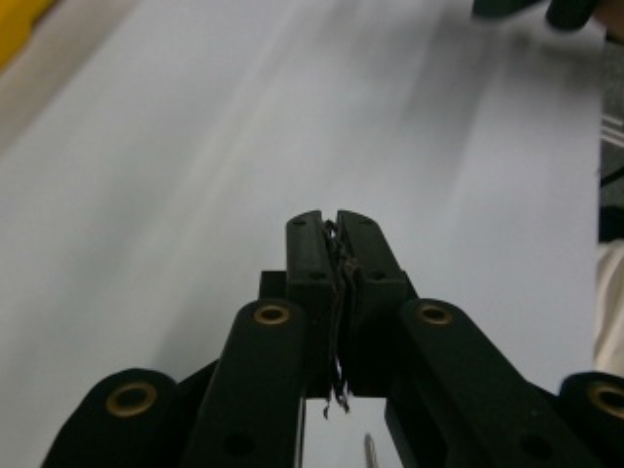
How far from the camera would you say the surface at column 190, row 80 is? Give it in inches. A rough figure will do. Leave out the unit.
9

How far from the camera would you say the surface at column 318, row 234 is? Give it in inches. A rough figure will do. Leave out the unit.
4

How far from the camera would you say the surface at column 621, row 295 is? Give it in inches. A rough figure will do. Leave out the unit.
11

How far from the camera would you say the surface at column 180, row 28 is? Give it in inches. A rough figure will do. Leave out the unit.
10

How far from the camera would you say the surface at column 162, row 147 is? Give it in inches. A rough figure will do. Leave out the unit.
9

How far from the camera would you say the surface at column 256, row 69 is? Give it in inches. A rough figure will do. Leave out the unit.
10

